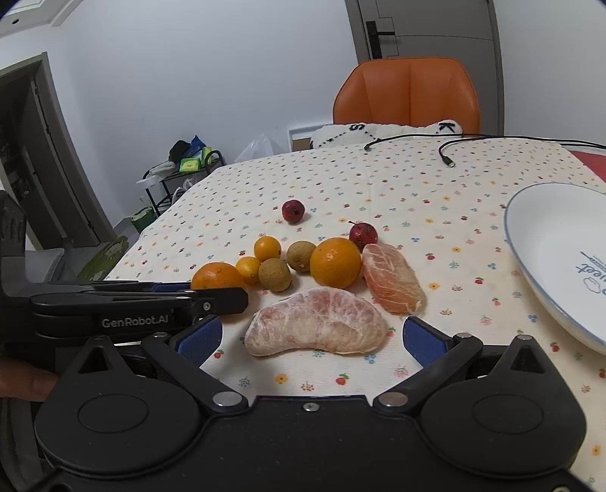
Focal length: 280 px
I'm wondering whether the smooth red fruit located at column 293, row 210 is less wide than 1.4 centimeters. True or false? Answer: False
The matte brownish-yellow round fruit located at column 274, row 274: how wide? Tell me briefly. Answer: Close to 2.5 centimeters.
What's the distance from my viewpoint to the smooth red fruit located at column 293, row 210? Tell me briefly. Answer: Roughly 29.7 centimeters.
Quick one: depth of the white plate? Tell me briefly. Answer: Estimated at 19.0 centimeters.
How far away from the viewer does the matte brownish-yellow round fruit located at column 274, row 274 sit? Tell me briefly. Answer: Approximately 21.6 centimeters.
